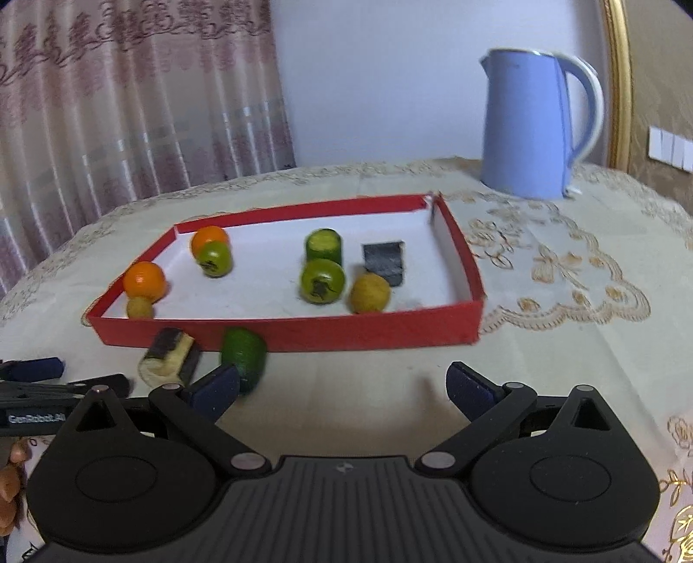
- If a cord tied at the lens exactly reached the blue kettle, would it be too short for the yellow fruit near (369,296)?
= no
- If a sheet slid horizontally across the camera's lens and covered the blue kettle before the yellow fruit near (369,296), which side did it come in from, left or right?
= right
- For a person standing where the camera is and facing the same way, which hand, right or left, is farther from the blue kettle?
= left
